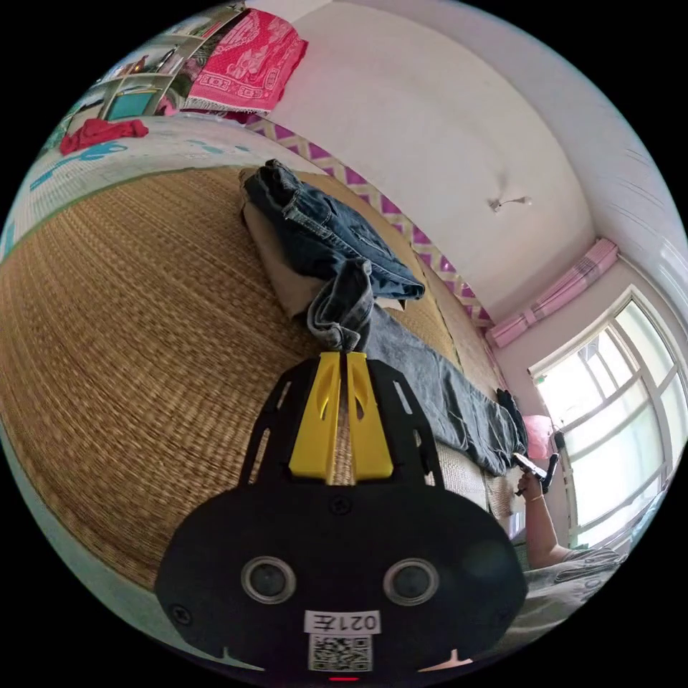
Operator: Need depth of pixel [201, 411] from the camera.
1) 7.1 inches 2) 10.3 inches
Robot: 1) 7.1 inches
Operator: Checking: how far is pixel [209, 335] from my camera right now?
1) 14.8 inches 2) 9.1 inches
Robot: 2) 9.1 inches
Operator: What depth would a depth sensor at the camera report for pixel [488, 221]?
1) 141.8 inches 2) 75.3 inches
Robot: 2) 75.3 inches
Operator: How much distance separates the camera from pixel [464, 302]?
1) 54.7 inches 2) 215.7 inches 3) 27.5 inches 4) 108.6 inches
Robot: 4) 108.6 inches
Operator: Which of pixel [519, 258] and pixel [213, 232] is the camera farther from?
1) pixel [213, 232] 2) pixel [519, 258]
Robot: 2) pixel [519, 258]
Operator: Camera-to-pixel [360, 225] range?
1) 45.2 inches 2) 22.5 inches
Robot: 2) 22.5 inches
